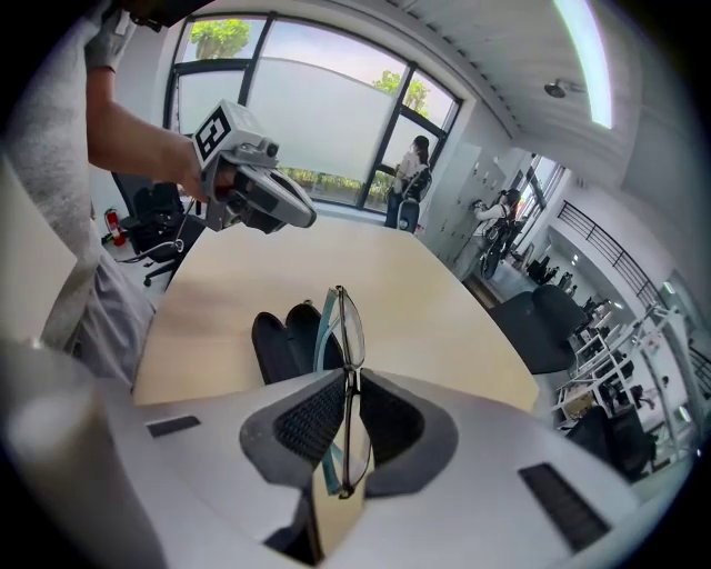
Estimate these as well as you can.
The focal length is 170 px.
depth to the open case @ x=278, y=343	10.0 inches.
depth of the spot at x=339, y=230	27.2 inches.
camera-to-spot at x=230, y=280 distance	13.3 inches.
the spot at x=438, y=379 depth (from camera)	12.3 inches.
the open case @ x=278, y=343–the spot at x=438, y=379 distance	12.8 inches.
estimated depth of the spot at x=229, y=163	5.5 inches.
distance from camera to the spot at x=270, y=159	7.3 inches.
